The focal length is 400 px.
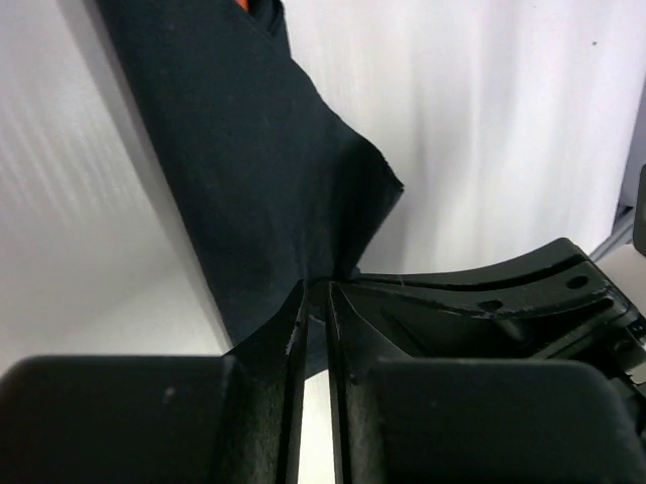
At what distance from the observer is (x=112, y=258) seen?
0.14 m

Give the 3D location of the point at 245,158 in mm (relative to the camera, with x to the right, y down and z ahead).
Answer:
(-30, -33, 152)

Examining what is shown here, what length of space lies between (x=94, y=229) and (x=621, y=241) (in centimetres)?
65.0

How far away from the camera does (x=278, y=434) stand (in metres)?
0.06

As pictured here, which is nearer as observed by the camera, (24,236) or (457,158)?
(24,236)

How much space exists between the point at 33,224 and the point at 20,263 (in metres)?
0.01

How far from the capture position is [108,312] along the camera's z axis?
0.468 ft

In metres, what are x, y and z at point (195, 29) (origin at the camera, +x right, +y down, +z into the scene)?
(-0.042, -0.070, 0.127)

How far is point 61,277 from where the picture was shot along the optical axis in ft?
0.43

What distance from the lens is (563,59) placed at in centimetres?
30.5

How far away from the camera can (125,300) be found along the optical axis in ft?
0.48

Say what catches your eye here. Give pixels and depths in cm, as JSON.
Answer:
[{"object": "napkin", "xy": [252, 151], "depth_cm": 15.3}]

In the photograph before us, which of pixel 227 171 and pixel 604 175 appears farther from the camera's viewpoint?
pixel 604 175

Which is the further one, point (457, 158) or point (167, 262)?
point (457, 158)

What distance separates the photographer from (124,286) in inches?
5.66

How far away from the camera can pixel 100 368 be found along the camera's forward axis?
34 millimetres

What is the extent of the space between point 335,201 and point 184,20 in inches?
3.64

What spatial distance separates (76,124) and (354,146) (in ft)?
0.36
